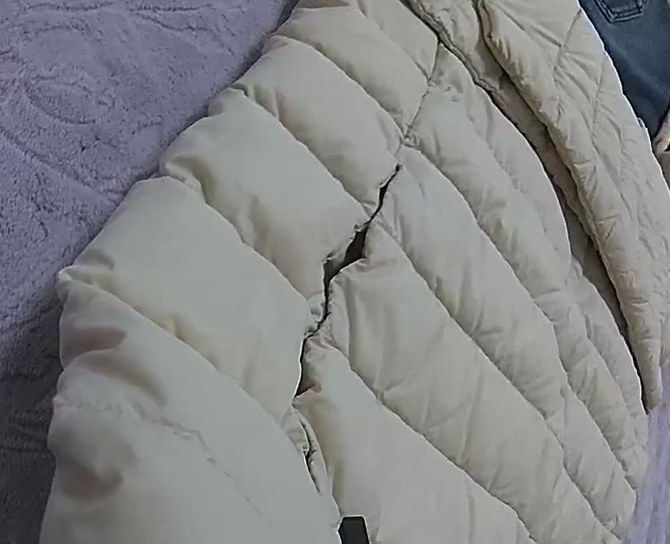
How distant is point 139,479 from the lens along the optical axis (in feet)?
0.208

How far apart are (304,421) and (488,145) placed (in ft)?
0.471

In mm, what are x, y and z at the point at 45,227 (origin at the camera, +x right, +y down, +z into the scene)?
(-70, -14, 117)

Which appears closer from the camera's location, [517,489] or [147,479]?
[147,479]

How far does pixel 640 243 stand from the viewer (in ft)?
1.038

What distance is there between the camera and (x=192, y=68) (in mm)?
157

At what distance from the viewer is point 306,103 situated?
0.153 m

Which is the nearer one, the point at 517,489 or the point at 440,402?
the point at 440,402

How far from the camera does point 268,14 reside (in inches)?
7.18

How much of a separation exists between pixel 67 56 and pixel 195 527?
0.421 feet

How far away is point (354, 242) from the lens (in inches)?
6.13

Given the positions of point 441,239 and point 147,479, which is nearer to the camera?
point 147,479

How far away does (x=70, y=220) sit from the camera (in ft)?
0.402

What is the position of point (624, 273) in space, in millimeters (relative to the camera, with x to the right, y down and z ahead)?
(182, -8, 303)

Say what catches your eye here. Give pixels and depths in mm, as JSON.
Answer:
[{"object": "cream puffer jacket", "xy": [473, 340], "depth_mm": 186}]

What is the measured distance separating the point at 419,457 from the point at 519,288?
0.292ft

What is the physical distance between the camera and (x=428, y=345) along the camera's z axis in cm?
16.8
